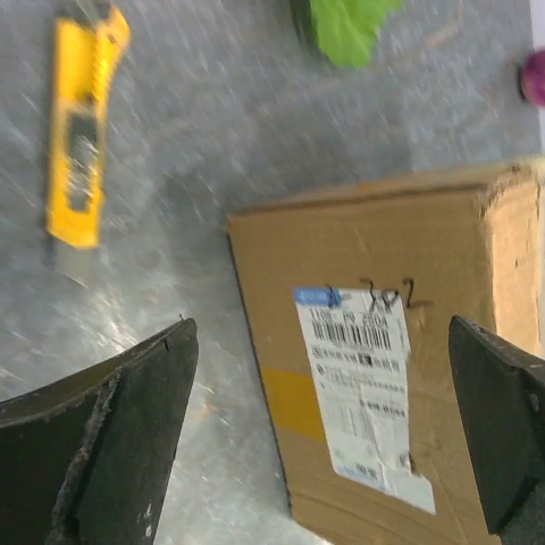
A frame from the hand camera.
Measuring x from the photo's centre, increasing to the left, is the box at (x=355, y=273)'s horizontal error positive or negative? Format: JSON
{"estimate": "negative"}

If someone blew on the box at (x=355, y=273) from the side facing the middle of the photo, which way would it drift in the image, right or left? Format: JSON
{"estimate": "right"}

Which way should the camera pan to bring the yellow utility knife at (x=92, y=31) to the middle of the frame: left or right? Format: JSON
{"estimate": "left"}

